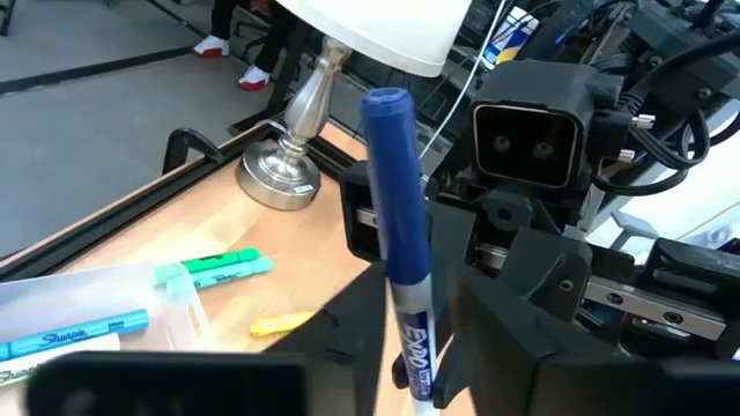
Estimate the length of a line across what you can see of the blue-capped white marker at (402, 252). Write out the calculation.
True size: about 1.2 cm
Edges: (380, 255), (427, 249)
Size in the image = sqrt((427 - 380)^2 + (255 - 249)^2) = 47 px
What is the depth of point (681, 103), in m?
0.196
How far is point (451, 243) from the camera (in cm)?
17.5
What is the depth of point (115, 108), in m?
1.869
